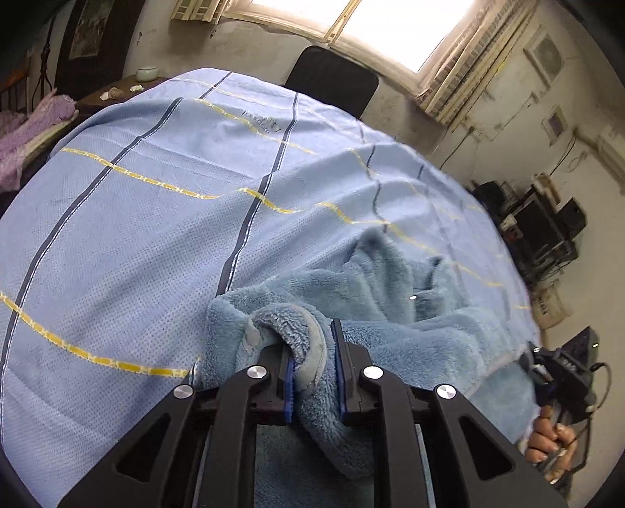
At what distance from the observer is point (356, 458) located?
0.215 feet

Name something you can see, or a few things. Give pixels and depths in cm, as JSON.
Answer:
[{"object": "bed", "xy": [156, 235], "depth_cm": 14.7}, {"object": "fluffy blue fleece garment", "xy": [391, 297], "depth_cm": 18.0}]

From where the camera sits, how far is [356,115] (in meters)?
1.061

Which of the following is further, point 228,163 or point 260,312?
point 228,163

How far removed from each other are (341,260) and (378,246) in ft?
0.110

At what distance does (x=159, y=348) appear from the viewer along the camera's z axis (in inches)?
4.40

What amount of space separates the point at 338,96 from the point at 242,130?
3.288 feet

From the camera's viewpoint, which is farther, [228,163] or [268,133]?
[268,133]

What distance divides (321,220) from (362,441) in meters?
0.185

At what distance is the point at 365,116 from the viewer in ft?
3.627

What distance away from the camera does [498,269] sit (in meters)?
0.438

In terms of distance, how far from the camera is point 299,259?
18.7cm

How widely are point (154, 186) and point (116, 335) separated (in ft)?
0.422

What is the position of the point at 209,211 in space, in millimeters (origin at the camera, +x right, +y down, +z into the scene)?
(-84, -44, 178)

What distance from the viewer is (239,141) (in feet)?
0.826

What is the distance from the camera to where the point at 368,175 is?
32.6cm

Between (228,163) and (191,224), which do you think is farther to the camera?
(228,163)

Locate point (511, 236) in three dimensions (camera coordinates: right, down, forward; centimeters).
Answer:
(116.6, -17.6, 105.4)
